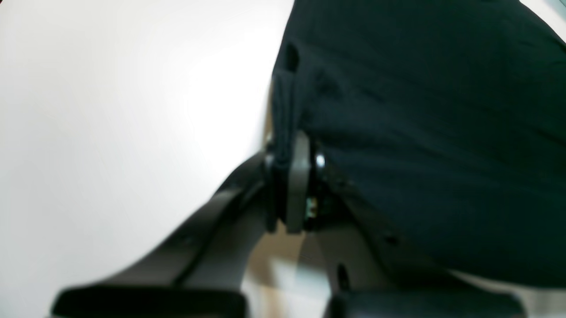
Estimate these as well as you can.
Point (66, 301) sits 0.039 metres from the camera.
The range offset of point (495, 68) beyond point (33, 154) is 0.066 metres.
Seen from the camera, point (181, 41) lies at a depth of 0.198 metres.
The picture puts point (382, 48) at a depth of 0.217 metres.
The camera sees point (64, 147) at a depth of 0.167 metres.
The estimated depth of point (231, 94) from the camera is 0.197 metres.
